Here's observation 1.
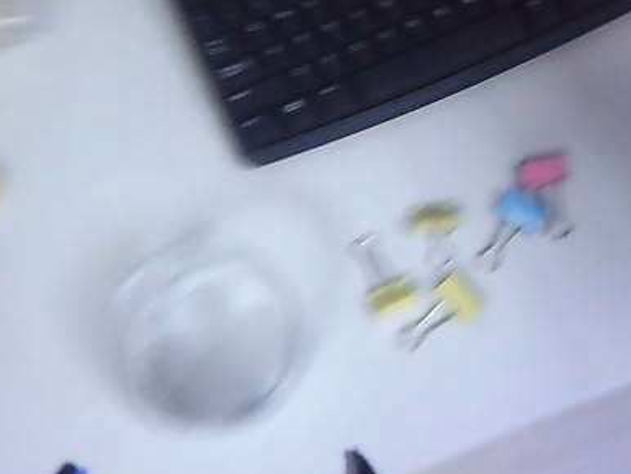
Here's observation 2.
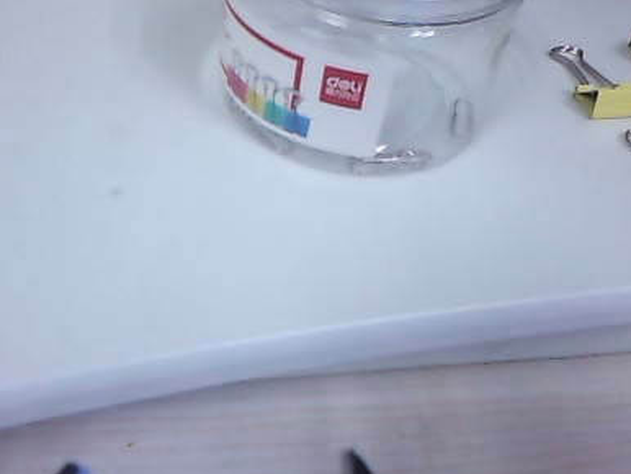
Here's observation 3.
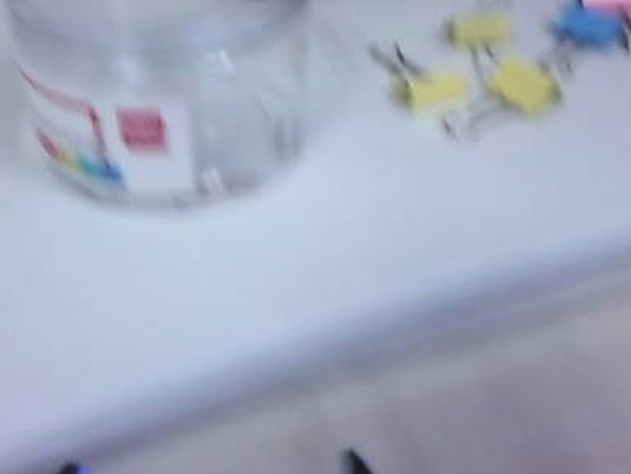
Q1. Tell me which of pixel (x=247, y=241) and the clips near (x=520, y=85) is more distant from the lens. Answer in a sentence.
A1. That would be the clips near (x=520, y=85).

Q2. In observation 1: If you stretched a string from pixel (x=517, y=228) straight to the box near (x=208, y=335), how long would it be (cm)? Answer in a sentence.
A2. I get 19.3 centimetres.

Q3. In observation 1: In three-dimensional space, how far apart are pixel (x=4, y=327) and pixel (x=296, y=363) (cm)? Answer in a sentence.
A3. It's about 17.8 centimetres.

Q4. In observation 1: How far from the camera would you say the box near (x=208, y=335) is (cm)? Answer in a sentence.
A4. The box near (x=208, y=335) sits about 43.8 centimetres away.

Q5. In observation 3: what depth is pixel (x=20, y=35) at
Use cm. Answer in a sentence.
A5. It's 22.0 centimetres away.

